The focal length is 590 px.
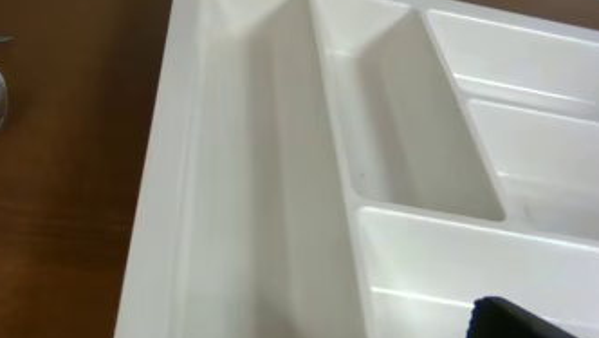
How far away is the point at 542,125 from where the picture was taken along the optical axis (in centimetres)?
38.8

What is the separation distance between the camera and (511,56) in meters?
0.464

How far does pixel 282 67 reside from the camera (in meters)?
0.392

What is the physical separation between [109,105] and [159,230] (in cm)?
14.2

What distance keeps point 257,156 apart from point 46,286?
14.4 centimetres

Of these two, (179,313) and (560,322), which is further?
(560,322)

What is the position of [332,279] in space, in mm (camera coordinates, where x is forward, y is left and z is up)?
(256, -13, -46)

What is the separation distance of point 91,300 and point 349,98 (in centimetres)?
23.2

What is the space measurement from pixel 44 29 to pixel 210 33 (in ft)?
0.374

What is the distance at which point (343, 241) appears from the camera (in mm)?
258

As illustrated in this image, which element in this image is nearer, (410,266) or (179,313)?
(179,313)

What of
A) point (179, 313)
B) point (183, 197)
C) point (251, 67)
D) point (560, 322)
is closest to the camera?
point (183, 197)

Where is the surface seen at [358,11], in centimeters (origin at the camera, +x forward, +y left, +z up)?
(42.4, -4.0, 11.2)

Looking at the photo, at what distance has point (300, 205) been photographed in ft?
1.005

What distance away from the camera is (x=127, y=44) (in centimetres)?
38.2

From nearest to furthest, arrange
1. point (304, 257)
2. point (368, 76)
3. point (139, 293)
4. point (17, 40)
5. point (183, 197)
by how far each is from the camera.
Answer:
1. point (139, 293)
2. point (183, 197)
3. point (304, 257)
4. point (17, 40)
5. point (368, 76)

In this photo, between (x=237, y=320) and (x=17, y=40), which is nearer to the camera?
(x=237, y=320)

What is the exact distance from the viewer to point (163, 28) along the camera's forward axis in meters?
0.406

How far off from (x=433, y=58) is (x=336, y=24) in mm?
77

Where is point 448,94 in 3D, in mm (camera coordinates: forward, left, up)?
(366, -86, 45)

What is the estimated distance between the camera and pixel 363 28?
43.1cm

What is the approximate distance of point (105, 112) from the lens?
0.329 m

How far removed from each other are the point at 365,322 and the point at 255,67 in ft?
0.735
